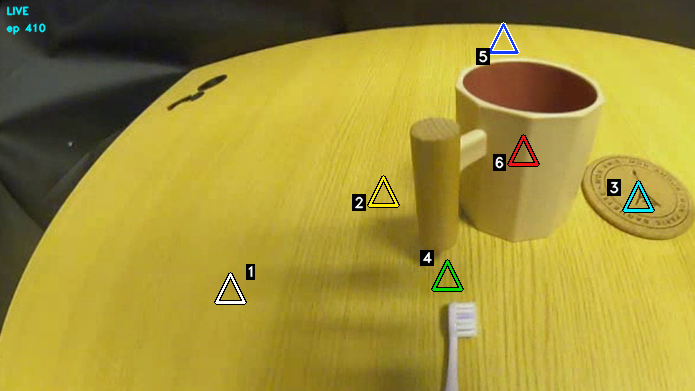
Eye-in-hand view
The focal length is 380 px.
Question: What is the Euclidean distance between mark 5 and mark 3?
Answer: 0.380 m

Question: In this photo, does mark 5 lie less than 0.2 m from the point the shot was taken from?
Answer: nope

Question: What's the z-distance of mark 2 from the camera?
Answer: 0.275 m

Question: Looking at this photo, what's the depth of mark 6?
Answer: 0.166 m

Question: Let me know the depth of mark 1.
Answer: 0.245 m

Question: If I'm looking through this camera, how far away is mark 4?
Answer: 0.208 m

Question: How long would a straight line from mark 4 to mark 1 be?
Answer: 0.147 m

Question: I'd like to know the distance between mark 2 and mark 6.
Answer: 0.125 m

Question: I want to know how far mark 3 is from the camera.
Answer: 0.212 m

